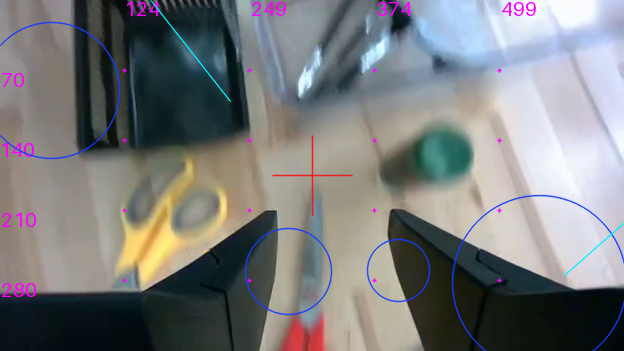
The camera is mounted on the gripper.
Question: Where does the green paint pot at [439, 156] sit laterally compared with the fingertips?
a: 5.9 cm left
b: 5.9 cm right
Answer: b: 5.9 cm right

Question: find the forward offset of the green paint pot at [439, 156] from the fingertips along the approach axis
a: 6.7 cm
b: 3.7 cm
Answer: a: 6.7 cm

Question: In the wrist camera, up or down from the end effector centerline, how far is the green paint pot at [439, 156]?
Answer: 0.4 cm up

